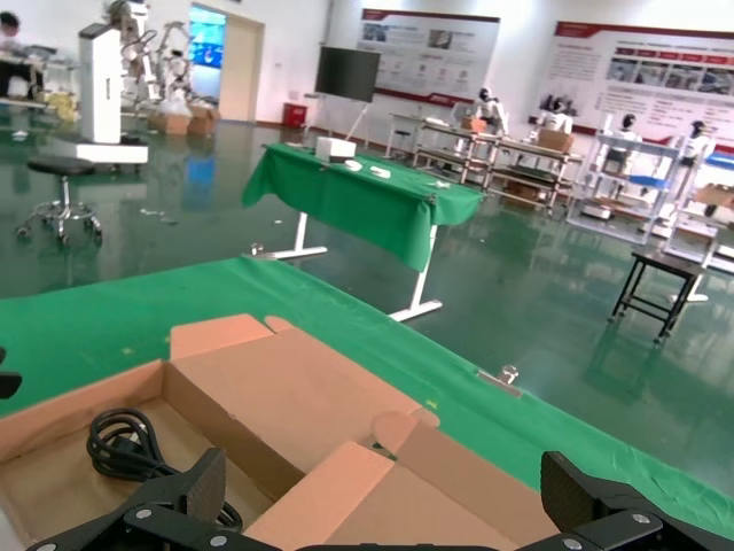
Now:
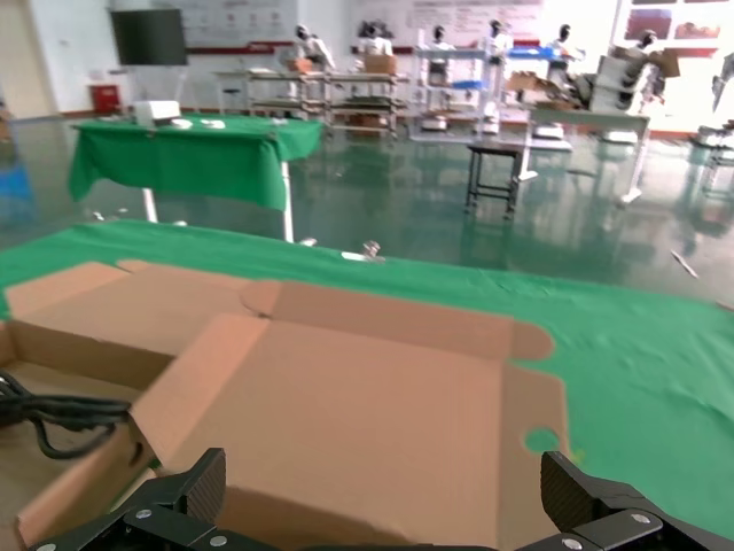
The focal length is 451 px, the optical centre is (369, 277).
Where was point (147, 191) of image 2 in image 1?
[304, 215]
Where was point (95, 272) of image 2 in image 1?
[245, 325]
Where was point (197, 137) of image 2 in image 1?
[363, 181]
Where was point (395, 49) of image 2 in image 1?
[575, 128]
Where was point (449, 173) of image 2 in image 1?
[598, 268]
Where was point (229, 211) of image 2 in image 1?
[368, 248]
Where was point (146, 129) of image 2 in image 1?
[321, 162]
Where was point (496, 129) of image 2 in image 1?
[668, 233]
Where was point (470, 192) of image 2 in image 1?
[621, 301]
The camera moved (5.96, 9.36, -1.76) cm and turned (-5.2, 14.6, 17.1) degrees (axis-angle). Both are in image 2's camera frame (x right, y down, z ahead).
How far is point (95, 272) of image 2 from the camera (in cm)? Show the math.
Match in image 1: (245, 325)
Lens distortion: small
With the camera's turn undone = (245, 325) rotated by (5.2, -14.6, -17.1) degrees = (129, 343)
Parallax in y = 343 - 272 = 71 px
Pixels from centre = 343 - 277 = 66 px
Depth = (focal length · move down - pixels from centre · move ahead) / parallax = (451 · 9.36 - 66 · (-1.76)) / 71 = (4221.36 - (-116.16)) / 71 = 4337.52 / 71 = 61.1 cm
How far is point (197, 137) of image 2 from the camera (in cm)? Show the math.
Match in image 1: (363, 181)
Lens distortion: small
With the camera's turn undone = (363, 181) rotated by (5.2, -14.6, -17.1) degrees = (208, 157)
Parallax in y = 157 - 137 = 20 px
Pixels from centre = 157 - 277 = -120 px
Depth = (focal length · move down - pixels from centre · move ahead) / parallax = (451 · 9.36 - (-120) · (-1.76)) / 20 = (4221.36 - 211.2) / 20 = 4010.16 / 20 = 200.5 cm
